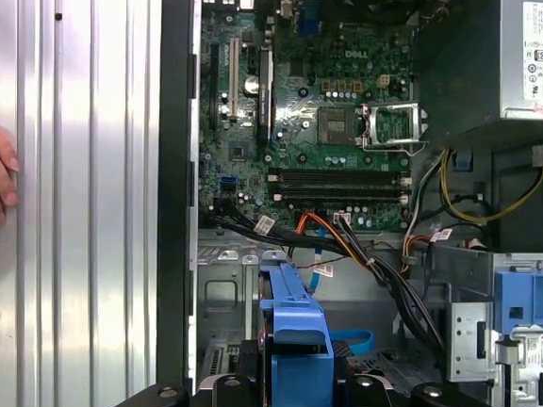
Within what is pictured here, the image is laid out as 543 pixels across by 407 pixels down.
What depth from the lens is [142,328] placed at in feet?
1.38

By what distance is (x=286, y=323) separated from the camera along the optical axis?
128 millimetres

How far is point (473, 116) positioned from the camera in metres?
0.33

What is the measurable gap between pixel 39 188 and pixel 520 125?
1.597 ft

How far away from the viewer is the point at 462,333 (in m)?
0.28

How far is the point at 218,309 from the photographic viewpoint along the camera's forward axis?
0.43 metres

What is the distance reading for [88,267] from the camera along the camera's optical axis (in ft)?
1.38

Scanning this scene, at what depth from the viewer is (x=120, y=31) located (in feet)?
1.42

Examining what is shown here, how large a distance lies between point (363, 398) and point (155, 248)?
0.36m

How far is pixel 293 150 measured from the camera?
426mm

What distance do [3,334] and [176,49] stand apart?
37.7cm

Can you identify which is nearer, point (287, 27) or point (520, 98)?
point (520, 98)

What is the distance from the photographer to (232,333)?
42.7 centimetres

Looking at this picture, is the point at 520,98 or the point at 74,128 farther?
the point at 74,128

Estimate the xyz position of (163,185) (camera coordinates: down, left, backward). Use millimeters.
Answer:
(-13, 74, -256)

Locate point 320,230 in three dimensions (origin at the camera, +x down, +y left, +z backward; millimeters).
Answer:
(28, -51, -387)

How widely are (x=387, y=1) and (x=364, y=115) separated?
11.9 cm

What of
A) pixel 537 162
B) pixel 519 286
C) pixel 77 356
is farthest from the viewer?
pixel 77 356

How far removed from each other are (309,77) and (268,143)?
0.294ft

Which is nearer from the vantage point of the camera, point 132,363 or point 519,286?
point 519,286

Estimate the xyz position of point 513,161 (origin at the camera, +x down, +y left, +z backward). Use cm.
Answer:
(-4.7, -27.1, -41.9)

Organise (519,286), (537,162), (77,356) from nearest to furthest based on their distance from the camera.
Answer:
(519,286) → (537,162) → (77,356)

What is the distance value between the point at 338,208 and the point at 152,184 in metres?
0.21
